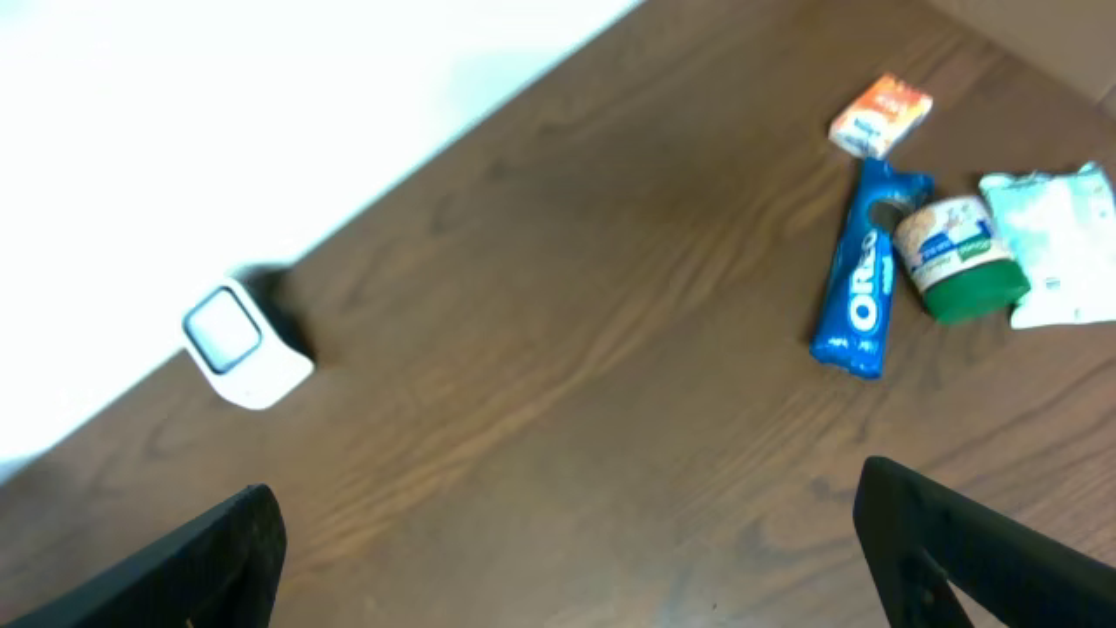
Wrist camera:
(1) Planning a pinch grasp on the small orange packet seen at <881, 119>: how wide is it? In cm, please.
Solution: roughly 5.5 cm
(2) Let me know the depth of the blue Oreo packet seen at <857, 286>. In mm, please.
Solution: roughly 474 mm
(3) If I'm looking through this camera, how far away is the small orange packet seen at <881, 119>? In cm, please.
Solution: roughly 51.6 cm
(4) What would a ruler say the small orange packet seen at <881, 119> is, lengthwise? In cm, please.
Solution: roughly 8.1 cm
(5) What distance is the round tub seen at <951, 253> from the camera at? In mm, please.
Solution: roughly 450 mm
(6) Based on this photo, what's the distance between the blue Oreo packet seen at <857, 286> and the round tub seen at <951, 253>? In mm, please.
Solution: roughly 73 mm
